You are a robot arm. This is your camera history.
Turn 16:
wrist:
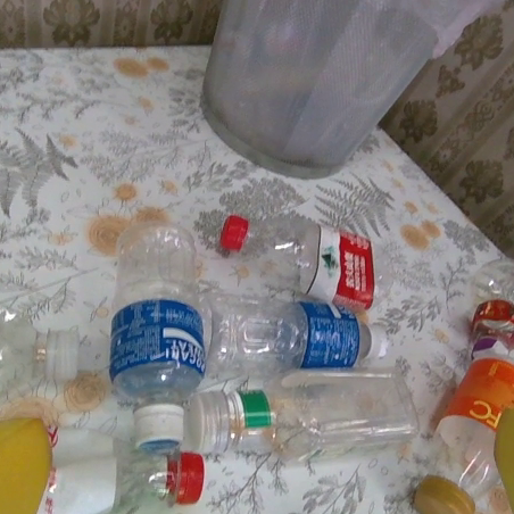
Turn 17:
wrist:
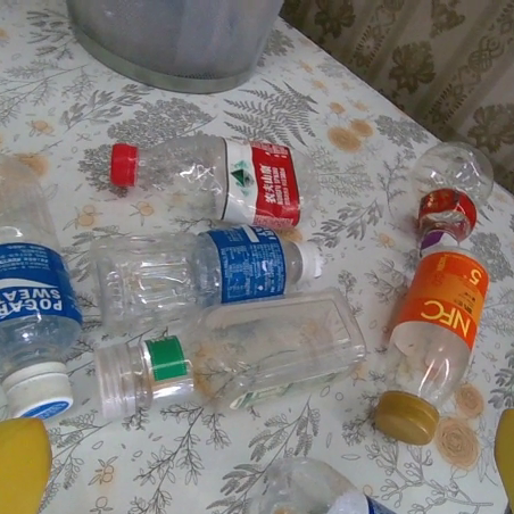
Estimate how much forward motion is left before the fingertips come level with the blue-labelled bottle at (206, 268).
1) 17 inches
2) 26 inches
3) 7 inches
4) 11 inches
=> 3) 7 inches
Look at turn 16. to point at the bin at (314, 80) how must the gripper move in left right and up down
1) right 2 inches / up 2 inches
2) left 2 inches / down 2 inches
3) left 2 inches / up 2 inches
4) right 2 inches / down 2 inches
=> 1) right 2 inches / up 2 inches
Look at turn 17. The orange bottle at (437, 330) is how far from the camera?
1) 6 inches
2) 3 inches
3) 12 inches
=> 3) 12 inches
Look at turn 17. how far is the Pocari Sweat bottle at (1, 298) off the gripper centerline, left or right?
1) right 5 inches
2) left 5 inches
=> 2) left 5 inches
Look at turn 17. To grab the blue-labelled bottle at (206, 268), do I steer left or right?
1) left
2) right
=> 1) left
